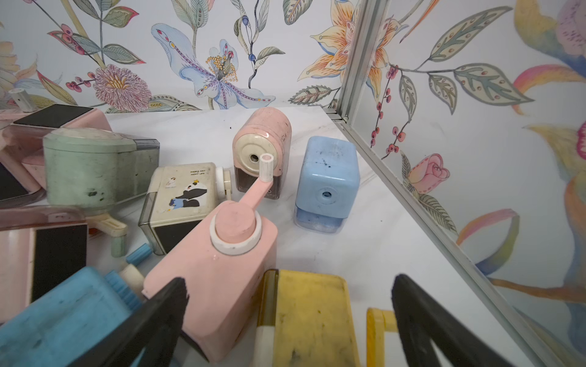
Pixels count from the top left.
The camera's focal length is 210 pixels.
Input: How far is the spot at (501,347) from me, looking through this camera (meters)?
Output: 0.158 meters
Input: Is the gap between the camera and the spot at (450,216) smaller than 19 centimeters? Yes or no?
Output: no
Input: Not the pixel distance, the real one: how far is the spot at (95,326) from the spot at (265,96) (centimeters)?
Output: 42.2 centimeters
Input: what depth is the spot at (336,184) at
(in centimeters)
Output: 17.2 centimeters
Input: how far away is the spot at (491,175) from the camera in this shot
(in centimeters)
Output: 24.0 centimeters
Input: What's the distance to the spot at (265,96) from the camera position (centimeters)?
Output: 45.2 centimeters
